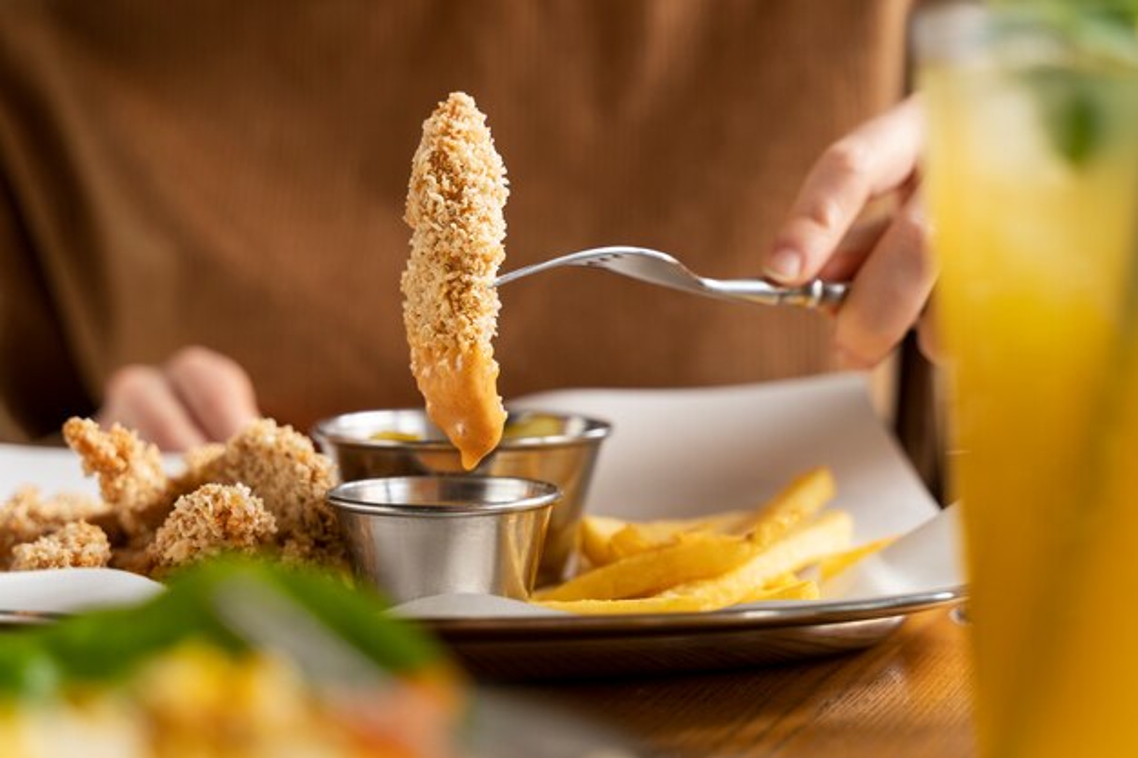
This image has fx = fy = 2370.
max dimension of the small metal sauce cup seen at x=513, y=457 (cm) = 8.1
the breaded fried nugget seen at x=457, y=275 end-to-end length (cm) = 9.1
farther of the small metal sauce cup seen at x=513, y=457 and the breaded fried nugget seen at x=457, y=275 = small metal sauce cup
